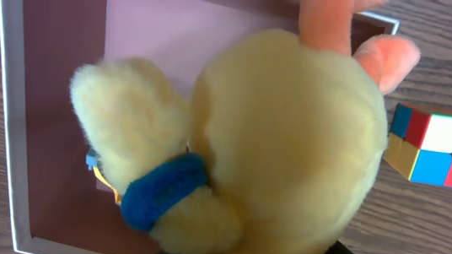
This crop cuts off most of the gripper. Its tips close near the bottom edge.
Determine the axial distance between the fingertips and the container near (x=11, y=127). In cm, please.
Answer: Close to 7.5 centimeters.
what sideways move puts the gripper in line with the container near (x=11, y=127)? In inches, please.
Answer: 5.4 inches left, approximately.
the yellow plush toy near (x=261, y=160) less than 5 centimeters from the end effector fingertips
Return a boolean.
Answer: true
